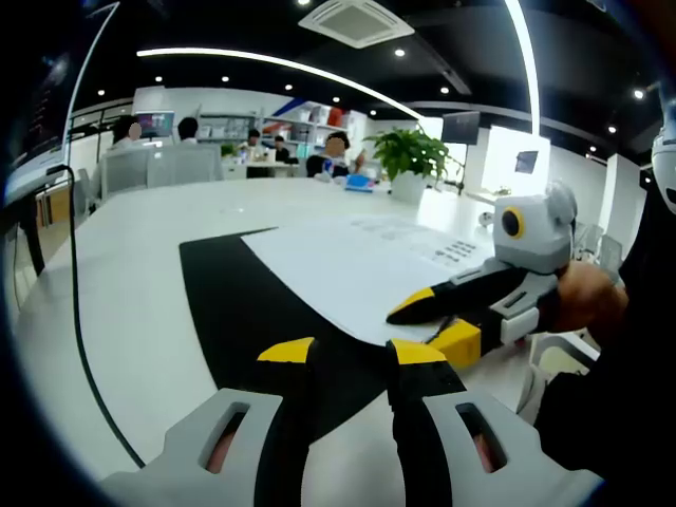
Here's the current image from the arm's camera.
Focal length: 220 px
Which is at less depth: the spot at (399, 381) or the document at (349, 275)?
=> the spot at (399, 381)
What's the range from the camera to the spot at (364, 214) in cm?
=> 54.2 cm
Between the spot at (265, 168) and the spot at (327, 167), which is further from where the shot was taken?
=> the spot at (265, 168)
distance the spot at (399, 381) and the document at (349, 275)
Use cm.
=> 19.7 cm
